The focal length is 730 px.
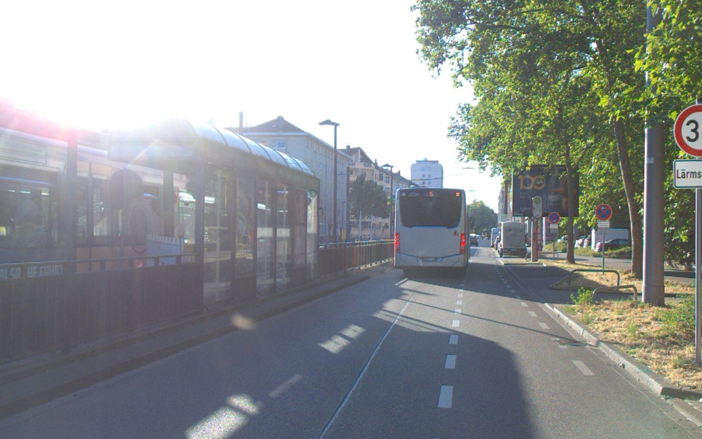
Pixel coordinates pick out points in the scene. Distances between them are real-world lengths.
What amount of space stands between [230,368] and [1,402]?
2.59m

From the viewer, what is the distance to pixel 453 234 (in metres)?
24.8

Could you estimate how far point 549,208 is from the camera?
135 feet

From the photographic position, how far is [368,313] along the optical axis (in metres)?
14.0

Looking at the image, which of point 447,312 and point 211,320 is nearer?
point 211,320

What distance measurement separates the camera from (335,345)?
32.4ft

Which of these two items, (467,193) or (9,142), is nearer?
(9,142)

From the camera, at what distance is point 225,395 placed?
684 centimetres

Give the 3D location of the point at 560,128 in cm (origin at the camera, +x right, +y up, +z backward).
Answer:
(1019, 424, -3508)

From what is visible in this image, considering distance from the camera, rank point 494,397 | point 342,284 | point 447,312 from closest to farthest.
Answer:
point 494,397 < point 447,312 < point 342,284

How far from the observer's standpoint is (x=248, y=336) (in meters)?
10.5

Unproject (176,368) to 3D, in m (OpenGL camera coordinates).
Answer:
(-1.89, -1.54, -7.96)

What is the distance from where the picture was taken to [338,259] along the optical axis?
22275 millimetres

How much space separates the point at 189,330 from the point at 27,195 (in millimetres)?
3496

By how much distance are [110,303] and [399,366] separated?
3.43 metres

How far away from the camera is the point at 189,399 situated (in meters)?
6.61

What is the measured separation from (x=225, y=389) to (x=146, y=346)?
202 centimetres

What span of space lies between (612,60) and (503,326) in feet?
41.5

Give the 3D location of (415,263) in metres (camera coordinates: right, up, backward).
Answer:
(2.23, -1.45, -25.00)

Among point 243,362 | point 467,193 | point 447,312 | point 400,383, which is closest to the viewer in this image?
point 400,383

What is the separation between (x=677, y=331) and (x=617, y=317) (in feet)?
6.88

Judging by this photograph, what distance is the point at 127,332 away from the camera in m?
9.14

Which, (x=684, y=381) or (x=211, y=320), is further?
(x=211, y=320)
